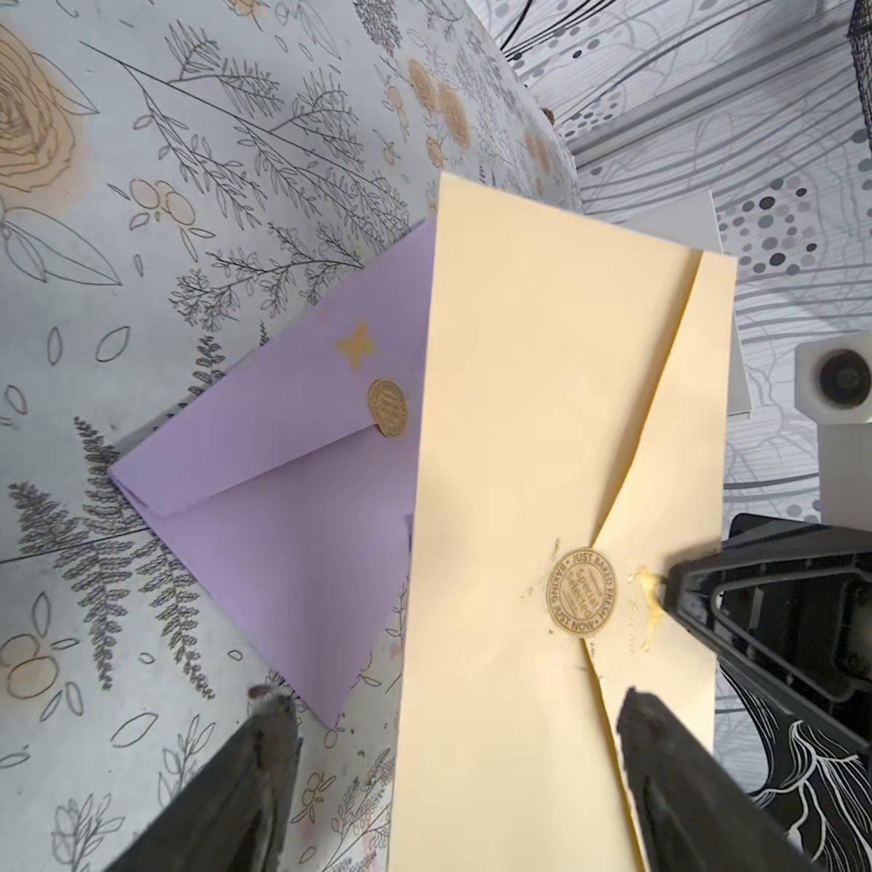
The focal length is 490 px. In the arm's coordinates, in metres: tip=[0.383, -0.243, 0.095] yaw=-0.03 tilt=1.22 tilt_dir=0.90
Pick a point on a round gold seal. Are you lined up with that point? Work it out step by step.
Round gold seal: at (582, 590)
Spot straight below the gripper: (196, 698)
Error right in the picture ~ 0.064 m
Error up in the picture ~ 0.027 m
Picture right, in the arm's axes = (cos(yaw), sin(yaw)) = (cos(-0.03), sin(-0.03)) = (1.000, -0.030)
Picture up, in the arm's axes = (-sin(yaw), cos(yaw)) = (0.030, 1.000)
Move = error right * picture right + error up * picture up = 0.064 * (1.000, -0.030) + 0.027 * (0.030, 1.000) = (0.065, 0.025) m
New position = tip + move = (0.383, -0.243) + (0.065, 0.025) = (0.448, -0.218) m
Distance to move = sqrt(0.065**2 + 0.025**2) = 0.070 m
Lined up (within 0.02 m)? 0.070 >= 0.02, so no
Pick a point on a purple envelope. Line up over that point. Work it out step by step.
Purple envelope: at (289, 484)
Spot straight below the gripper: (196, 698)
Error right in the picture ~ 0.021 m
Error up in the picture ~ 0.062 m
Picture right, in the arm's axes = (cos(yaw), sin(yaw)) = (cos(-0.03), sin(-0.03)) = (1.000, -0.030)
Picture up, in the arm's axes = (-sin(yaw), cos(yaw)) = (0.030, 1.000)
Move = error right * picture right + error up * picture up = 0.021 * (1.000, -0.030) + 0.062 * (0.030, 1.000) = (0.023, 0.061) m
New position = tip + move = (0.383, -0.243) + (0.023, 0.061) = (0.406, -0.182) m
Distance to move = sqrt(0.023**2 + 0.061**2) = 0.065 m
Lined up to begin with (within 0.02 m)? 0.065 >= 0.02, so no
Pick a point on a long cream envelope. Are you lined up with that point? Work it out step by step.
Long cream envelope: at (530, 423)
Spot straight below the gripper: (196, 698)
Error right in the picture ~ 0.040 m
Error up in the picture ~ 0.071 m
Picture right, in the arm's axes = (cos(yaw), sin(yaw)) = (cos(-0.03), sin(-0.03)) = (1.000, -0.030)
Picture up, in the arm's axes = (-sin(yaw), cos(yaw)) = (0.030, 1.000)
Move = error right * picture right + error up * picture up = 0.040 * (1.000, -0.030) + 0.071 * (0.030, 1.000) = (0.042, 0.070) m
New position = tip + move = (0.383, -0.243) + (0.042, 0.070) = (0.425, -0.173) m
Distance to move = sqrt(0.042**2 + 0.070**2) = 0.082 m
Lined up (within 0.02 m)? 0.082 >= 0.02, so no
